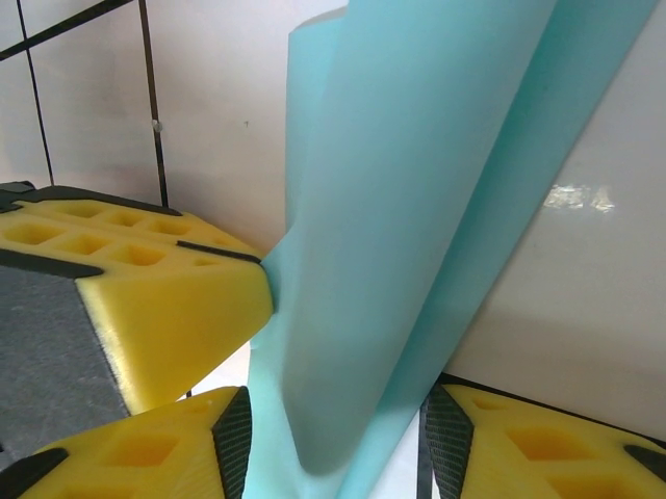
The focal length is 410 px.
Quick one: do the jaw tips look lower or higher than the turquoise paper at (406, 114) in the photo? lower
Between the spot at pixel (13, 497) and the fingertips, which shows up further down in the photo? the spot at pixel (13, 497)
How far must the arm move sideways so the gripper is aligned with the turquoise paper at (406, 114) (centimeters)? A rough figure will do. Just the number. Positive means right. 1
